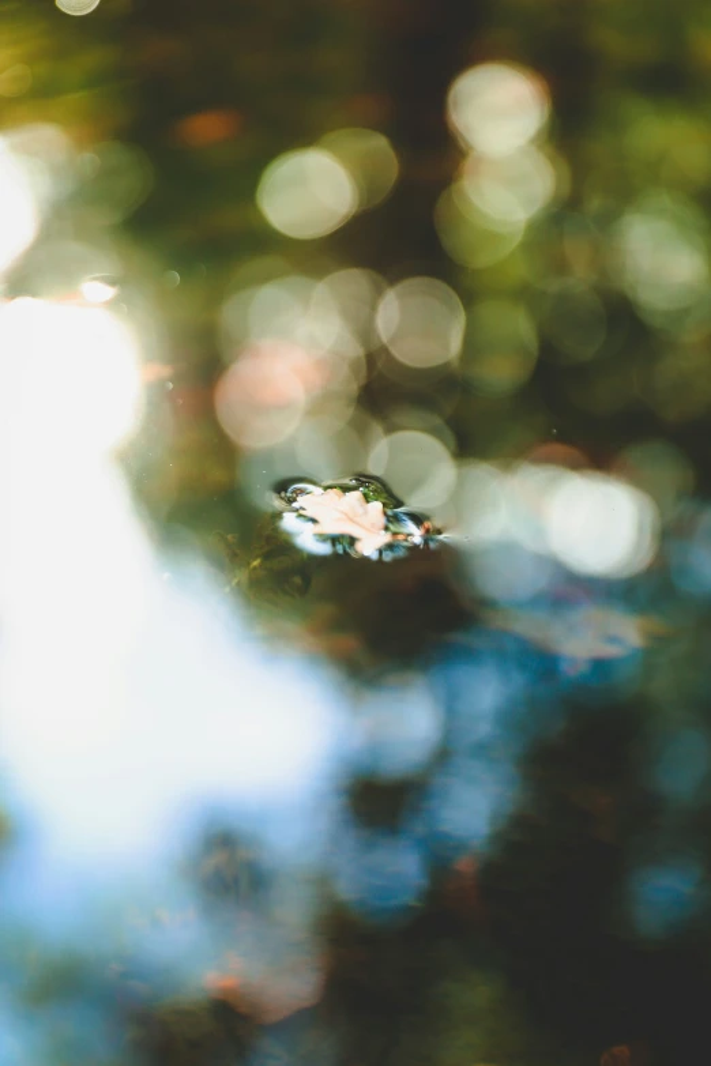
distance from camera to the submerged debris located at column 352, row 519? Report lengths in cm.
The camera is 57.5cm from the submerged debris located at column 352, row 519.

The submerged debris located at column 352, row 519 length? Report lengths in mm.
90mm, roughly.

